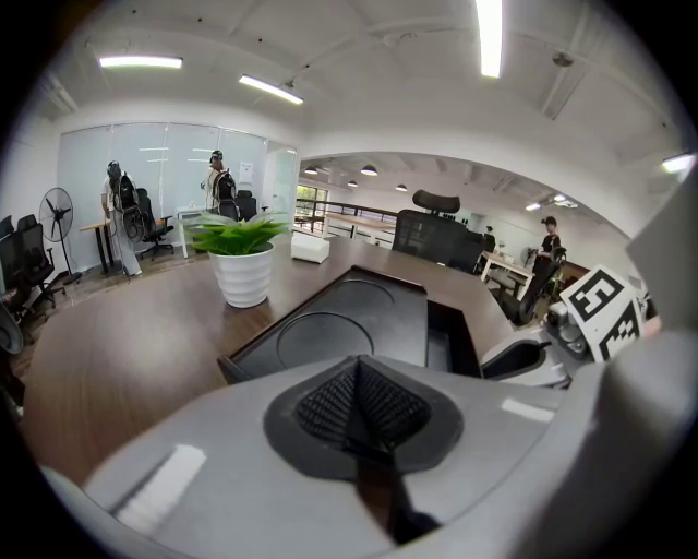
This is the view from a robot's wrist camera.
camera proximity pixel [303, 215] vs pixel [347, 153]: pixel [347, 153]
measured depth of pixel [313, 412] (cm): 6
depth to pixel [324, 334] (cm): 14
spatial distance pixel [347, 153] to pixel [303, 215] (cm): 204
